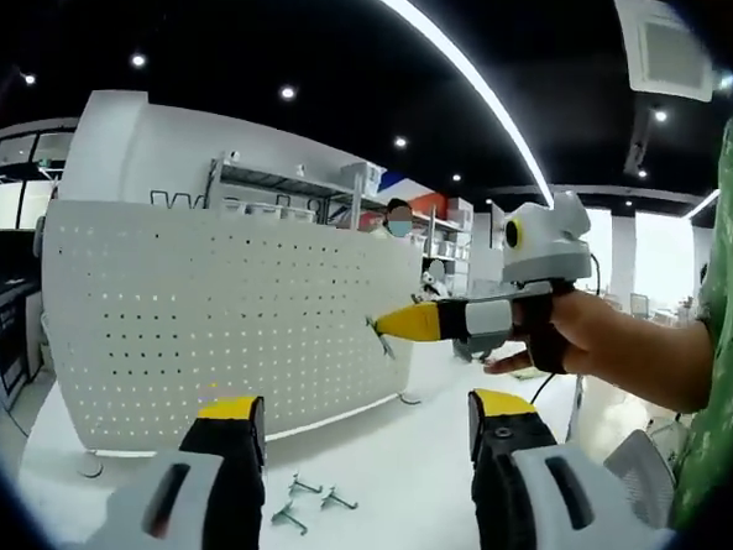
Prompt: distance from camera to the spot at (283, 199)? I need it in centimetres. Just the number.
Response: 285.3

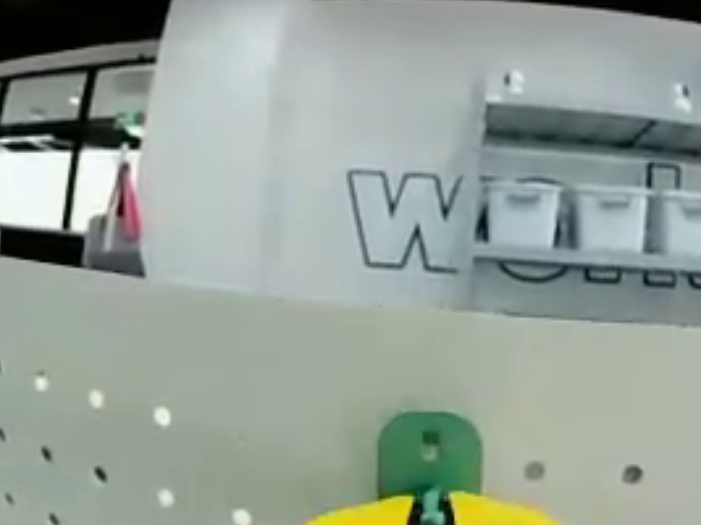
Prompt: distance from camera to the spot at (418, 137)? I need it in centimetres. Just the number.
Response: 260.0

